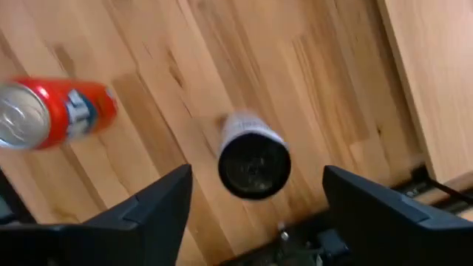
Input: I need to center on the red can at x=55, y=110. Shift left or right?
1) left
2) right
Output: 1) left
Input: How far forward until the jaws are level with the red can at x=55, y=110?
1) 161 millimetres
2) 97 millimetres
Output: 2) 97 millimetres
